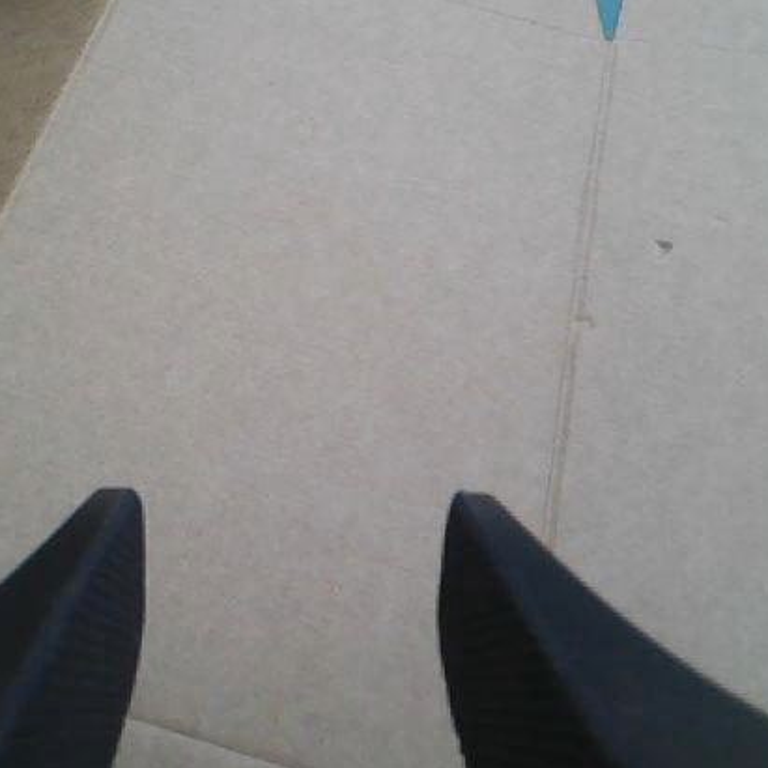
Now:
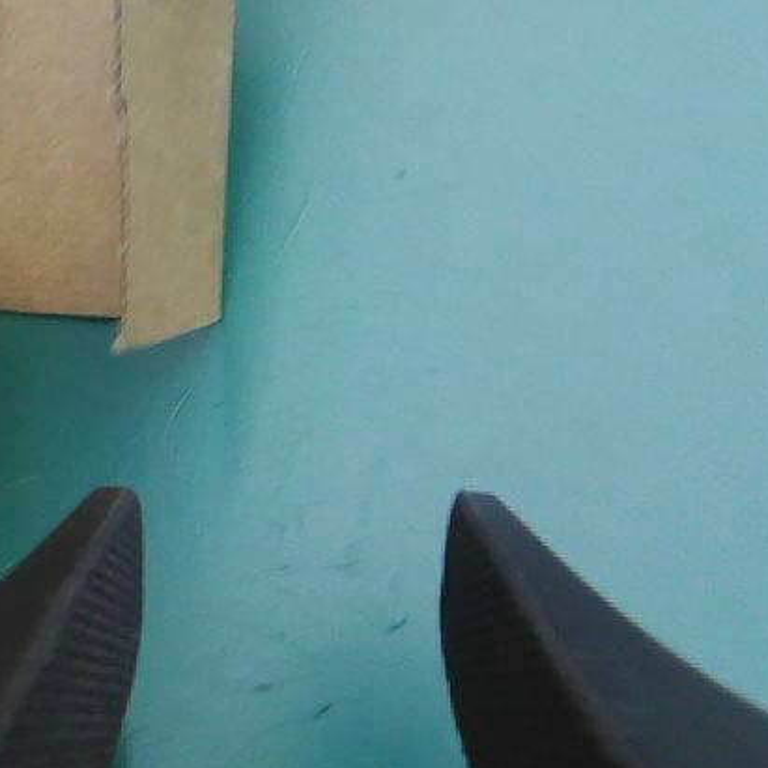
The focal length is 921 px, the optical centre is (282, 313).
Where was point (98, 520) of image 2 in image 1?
on the gripper
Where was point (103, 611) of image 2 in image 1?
on the gripper
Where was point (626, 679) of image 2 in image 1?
on the gripper
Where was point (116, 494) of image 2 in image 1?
on the gripper
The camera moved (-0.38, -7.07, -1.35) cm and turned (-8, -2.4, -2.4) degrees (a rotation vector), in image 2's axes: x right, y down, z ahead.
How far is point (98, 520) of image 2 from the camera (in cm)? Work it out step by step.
In image 1: it moves with the camera, so can't triangulate
Estimated depth ~ 10.6 cm
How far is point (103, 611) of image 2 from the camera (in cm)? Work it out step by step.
In image 1: it moves with the camera, so can't triangulate
Estimated depth ~ 10.0 cm
